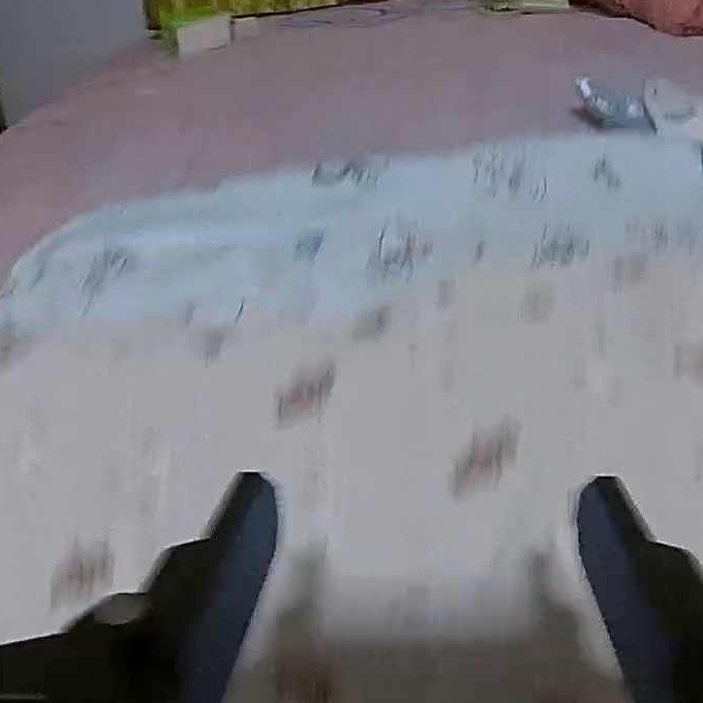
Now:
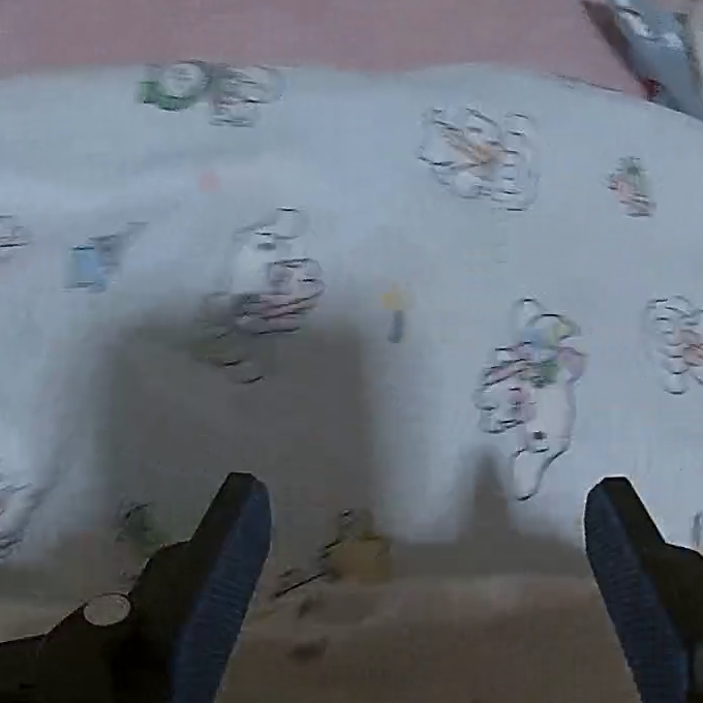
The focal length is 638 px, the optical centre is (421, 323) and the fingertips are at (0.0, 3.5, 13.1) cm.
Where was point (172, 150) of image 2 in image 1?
[327, 203]
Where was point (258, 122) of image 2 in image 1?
[377, 182]
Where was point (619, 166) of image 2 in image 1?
[596, 162]
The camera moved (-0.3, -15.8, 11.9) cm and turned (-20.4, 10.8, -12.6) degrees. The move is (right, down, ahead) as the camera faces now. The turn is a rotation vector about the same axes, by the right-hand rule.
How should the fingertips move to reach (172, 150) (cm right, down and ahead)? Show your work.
In image 1: (327, 203)
Lens distortion: large, but it mostly cancels out here
Corrected for the turn = (327, 203) rotated by (20.4, -10.8, 12.6) degrees = (237, -111)
Shift in y = -111 − 150 = -261 px
Pixels from centre = -111 − 323 = -434 px
Depth = (focal length × move down − pixels from centre × move ahead) / shift = (638 × (-15.8) − (-434) × 11.9) / (-261) = (-10080.4 − (-5164.6)) / (-261) = -4915.8 / (-261) = 18.8 cm
Right of the camera ≈ -8.1 cm
Down from the camera ≈ -5.6 cm
From the fingertips = (right, down, depth) − fingertips = (-8.1, -5.6, 18.8) − (0.0, 3.5, 13.1) = (-8.1, -9.1, 5.7) cm
Would the fingertips close on that exact spot? no
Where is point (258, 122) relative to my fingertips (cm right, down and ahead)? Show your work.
In image 1: (377, 182)
Lens distortion: large, but it mostly cancels out here
Corrected for the turn = (377, 182) rotated by (20.4, -10.8, 12.6) degrees = (302, -120)
Shift in y = -120 − 122 = -242 px
Pixels from centre = -120 − 323 = -443 px
Depth = (focal length × move down − pixels from centre × move ahead) / shift = (638 × (-15.8) − (-443) × 11.9) / (-242) = (-10080.4 − (-5271.7)) / (-242) = -4808.7 / (-242) = 19.9 cm
Right of the camera ≈ -5.4 cm
Down from the camera ≈ -6.7 cm
From the fingertips = (right, down, depth) − fingertips = (-5.4, -6.7, 19.9) − (0.0, 3.5, 13.1) = (-5.4, -10.2, 6.8) cm
Would the fingertips close on that exact spot? no
